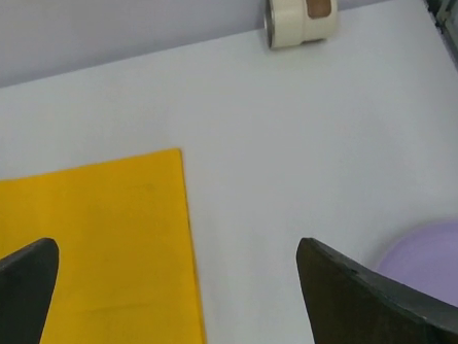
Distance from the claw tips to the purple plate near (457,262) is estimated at 39.3 cm.
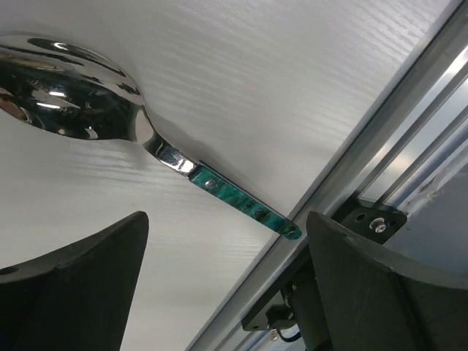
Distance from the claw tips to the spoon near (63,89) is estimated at 9.1 cm.
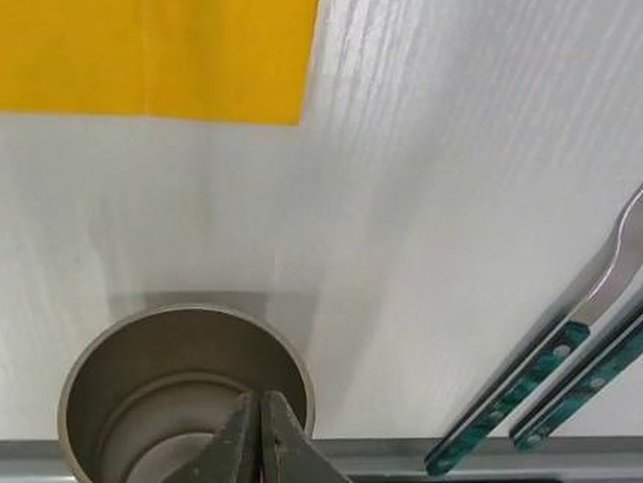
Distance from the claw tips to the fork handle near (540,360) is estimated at 13.9 cm.
